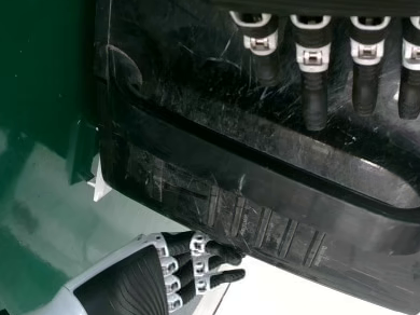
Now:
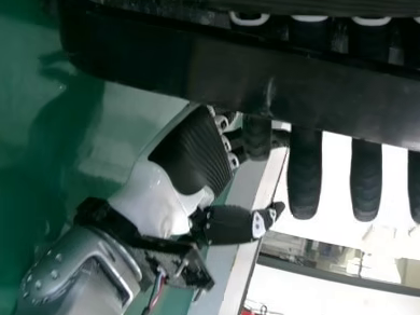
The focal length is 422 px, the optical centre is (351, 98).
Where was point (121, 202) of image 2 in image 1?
out of view
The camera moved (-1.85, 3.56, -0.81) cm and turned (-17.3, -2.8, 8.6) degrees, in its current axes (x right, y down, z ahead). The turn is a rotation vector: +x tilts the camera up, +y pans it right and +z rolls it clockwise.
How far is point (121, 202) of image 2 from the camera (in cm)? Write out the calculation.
Same point in image 1: out of view, so can't triangulate
Estimated depth ≈ 23.4 cm
